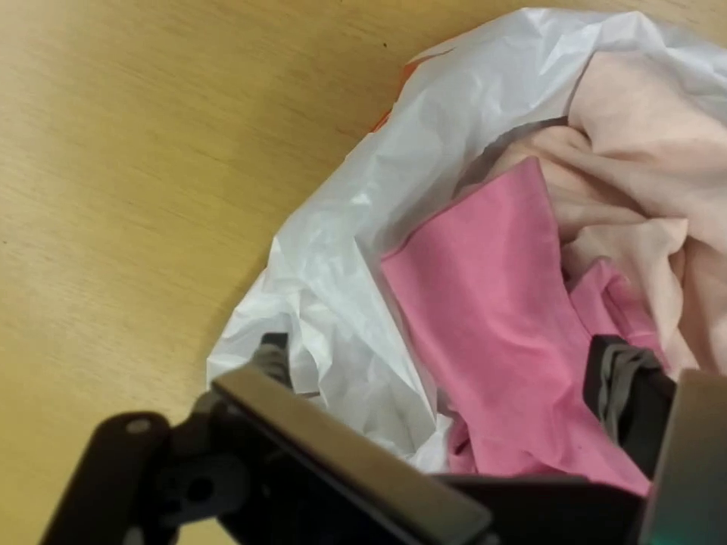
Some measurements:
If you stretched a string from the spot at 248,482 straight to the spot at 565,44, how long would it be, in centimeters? 24.3 cm.
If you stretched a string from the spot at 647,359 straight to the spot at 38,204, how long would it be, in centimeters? 36.5 cm.
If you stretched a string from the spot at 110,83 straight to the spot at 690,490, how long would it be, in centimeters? 35.1 cm.
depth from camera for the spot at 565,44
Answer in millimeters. 263 mm.
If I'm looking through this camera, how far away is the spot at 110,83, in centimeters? 33.1 cm.
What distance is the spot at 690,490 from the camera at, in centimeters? 8.2 cm.
